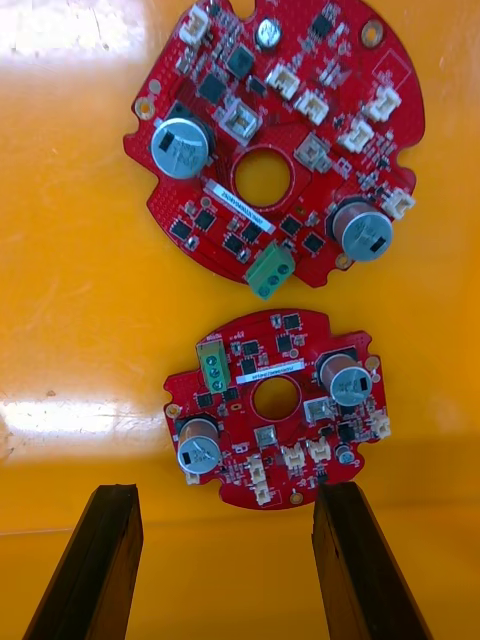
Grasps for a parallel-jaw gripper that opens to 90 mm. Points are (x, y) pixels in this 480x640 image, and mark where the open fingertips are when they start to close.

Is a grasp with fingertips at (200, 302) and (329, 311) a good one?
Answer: No

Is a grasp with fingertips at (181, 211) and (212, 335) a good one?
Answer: No

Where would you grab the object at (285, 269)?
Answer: [[234, 240], [300, 290]]

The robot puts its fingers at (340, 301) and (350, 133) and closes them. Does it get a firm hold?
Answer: Yes

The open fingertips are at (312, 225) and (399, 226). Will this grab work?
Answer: Yes

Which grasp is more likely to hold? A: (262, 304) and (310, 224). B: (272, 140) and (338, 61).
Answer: B

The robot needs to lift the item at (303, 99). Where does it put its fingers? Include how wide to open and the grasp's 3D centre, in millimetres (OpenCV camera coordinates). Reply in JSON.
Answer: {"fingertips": [[265, 145], [341, 48]], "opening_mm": 33, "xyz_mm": [21, -63, 116]}

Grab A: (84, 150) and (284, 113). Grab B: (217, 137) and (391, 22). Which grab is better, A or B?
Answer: A

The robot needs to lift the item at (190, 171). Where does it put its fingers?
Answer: [[130, 99], [230, 185]]

